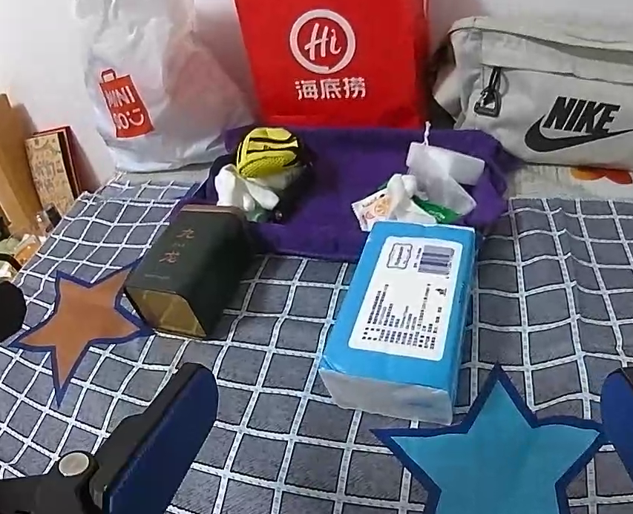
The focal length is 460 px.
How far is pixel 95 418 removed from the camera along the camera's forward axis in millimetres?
361

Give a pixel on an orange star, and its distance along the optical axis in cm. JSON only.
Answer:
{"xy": [86, 316], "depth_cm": 46.1}

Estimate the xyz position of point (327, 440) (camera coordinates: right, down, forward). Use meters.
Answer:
(0.004, 0.132, 0.313)

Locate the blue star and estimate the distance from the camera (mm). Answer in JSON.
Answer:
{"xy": [494, 468], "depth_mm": 267}

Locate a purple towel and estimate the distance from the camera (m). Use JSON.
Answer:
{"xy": [357, 193], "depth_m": 0.524}

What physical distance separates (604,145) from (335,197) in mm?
334

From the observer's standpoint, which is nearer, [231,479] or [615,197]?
[231,479]

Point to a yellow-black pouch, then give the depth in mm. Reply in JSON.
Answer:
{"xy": [271, 153], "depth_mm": 501}

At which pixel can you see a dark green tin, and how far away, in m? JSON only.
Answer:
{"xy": [190, 271], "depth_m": 0.388}

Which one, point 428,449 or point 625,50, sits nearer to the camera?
point 428,449

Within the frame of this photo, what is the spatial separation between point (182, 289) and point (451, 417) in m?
0.235

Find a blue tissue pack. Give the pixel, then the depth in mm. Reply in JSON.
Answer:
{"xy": [401, 320], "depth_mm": 312}

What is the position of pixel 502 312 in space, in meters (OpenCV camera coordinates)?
(0.157, 0.049, 0.366)

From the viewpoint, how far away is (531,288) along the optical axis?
0.373 m

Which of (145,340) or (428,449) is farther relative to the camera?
(145,340)

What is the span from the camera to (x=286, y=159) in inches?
19.71

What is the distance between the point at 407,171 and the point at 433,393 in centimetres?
29.2

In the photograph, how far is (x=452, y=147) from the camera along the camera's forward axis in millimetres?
530

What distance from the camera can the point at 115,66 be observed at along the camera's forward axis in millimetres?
527

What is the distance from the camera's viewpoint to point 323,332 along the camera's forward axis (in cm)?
38.8

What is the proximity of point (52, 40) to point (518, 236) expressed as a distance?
940 millimetres

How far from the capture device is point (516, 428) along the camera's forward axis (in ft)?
0.934

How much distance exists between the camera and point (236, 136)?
609 millimetres
